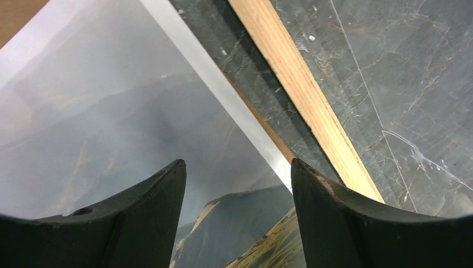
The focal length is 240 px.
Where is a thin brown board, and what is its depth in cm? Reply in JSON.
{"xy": [255, 11], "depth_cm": 12.0}
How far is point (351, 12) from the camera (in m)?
0.140
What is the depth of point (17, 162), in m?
0.161
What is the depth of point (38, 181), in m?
0.167
